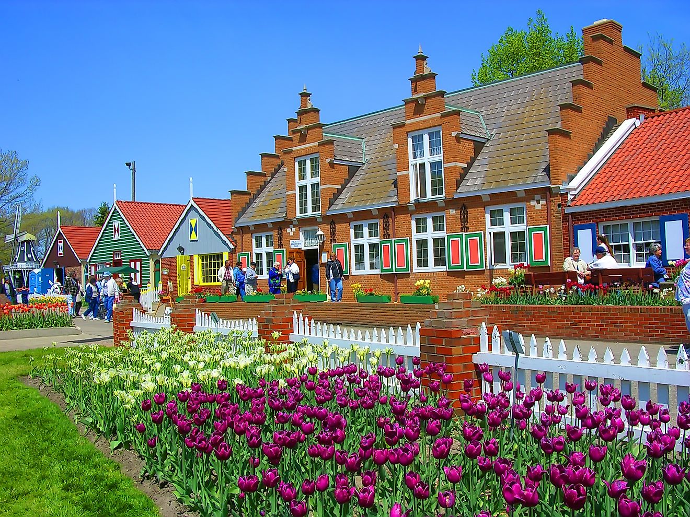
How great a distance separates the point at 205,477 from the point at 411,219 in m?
19.1

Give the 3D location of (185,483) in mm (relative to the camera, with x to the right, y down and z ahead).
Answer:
(-1182, 1672, 4824)

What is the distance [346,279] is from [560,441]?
21.5m

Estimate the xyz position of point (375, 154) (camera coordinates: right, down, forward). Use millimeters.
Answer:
(1283, -4451, 27719)

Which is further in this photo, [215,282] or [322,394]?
[215,282]

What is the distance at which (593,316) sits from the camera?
44.1ft

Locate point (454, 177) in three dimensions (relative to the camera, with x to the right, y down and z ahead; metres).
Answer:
(3.71, -2.73, 21.98)

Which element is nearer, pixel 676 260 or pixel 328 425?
pixel 328 425

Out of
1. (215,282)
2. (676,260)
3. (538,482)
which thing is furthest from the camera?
(215,282)

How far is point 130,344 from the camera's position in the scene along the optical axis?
1241 centimetres

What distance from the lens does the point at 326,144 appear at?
26734mm

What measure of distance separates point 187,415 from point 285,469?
1.76 meters

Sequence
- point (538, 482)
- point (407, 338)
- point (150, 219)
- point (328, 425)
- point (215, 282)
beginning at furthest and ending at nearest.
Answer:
point (150, 219), point (215, 282), point (407, 338), point (328, 425), point (538, 482)

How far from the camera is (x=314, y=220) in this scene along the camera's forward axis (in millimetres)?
27078

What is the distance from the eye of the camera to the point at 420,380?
6.54 m

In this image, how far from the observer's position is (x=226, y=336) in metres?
11.0

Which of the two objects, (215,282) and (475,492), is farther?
(215,282)

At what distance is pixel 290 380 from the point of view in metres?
5.89

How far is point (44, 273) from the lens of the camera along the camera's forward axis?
53188mm

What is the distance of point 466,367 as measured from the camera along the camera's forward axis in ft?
22.7

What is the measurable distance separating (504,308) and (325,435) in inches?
445

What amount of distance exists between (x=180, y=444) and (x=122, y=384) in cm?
239

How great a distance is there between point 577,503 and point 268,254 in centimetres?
2703
